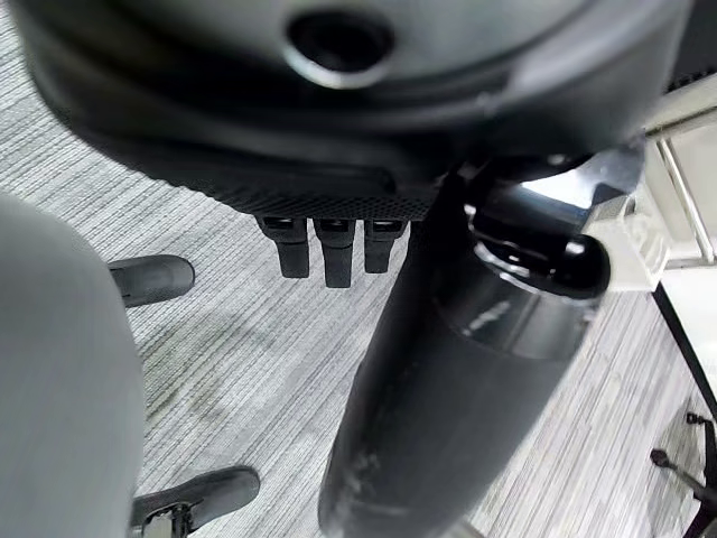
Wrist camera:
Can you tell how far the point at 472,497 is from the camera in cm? approx. 8.1cm
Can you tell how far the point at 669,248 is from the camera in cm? approx. 110.7cm
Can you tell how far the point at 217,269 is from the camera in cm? approx. 56.5cm
